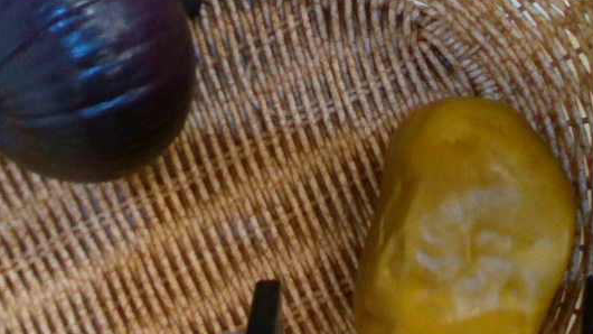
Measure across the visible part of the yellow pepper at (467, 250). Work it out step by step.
Actual size ≈ 5.5 cm
Edges: (371, 227), (561, 274)
Size in the image = √((561 − 371)² + (274 − 227)²) = 196 px
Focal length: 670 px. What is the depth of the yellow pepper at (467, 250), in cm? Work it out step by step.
Depth = focal length × actual size / size in the image = 670 × 5.5 / 196 = 18.8 cm
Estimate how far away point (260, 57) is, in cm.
24.6
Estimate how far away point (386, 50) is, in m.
0.244
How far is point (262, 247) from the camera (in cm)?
24.5
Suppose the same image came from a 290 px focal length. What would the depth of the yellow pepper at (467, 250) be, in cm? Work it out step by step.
Depth = focal length × actual size / size in the image = 290 × 5.5 / 196 = 8.1 cm
